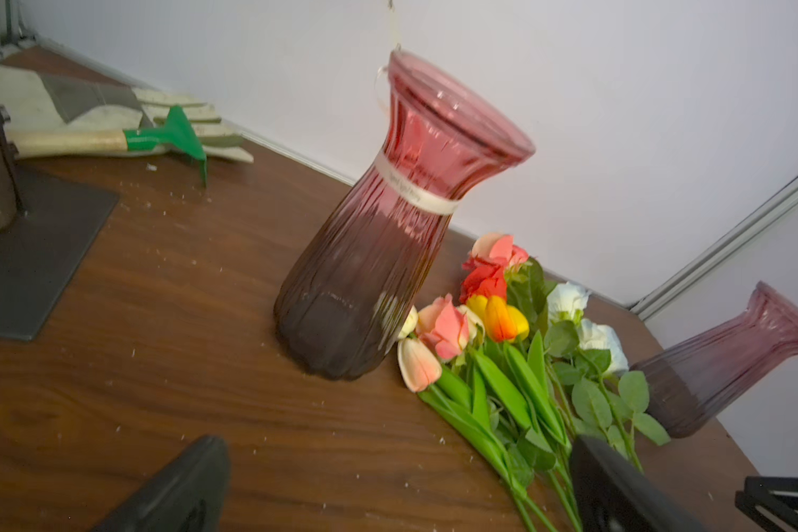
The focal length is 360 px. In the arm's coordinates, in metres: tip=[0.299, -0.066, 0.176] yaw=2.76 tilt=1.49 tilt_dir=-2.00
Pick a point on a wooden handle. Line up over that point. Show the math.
Wooden handle: at (34, 142)
Where the gripper would land: below the image
Error right in the image ≈ -0.252 m
Error up in the image ≈ 0.228 m
Image right, in the arm's axes = (cos(yaw), sin(yaw)) = (cos(2.76), sin(2.76)) = (-0.928, 0.372)
Image up, in the arm's axes = (-sin(yaw), cos(yaw)) = (-0.372, -0.928)
Move = error right × image right + error up × image up = -0.252 × (-0.928, 0.372) + 0.228 × (-0.372, -0.928) = (0.149, -0.305) m
Target = tip + move = (0.299, -0.066) + (0.149, -0.305) = (0.448, -0.371) m
Length of the move = √(0.149² + (-0.305)²) = 0.339 m
Lined up to begin with (within 0.02 m)? 0.339 ≥ 0.02, so no
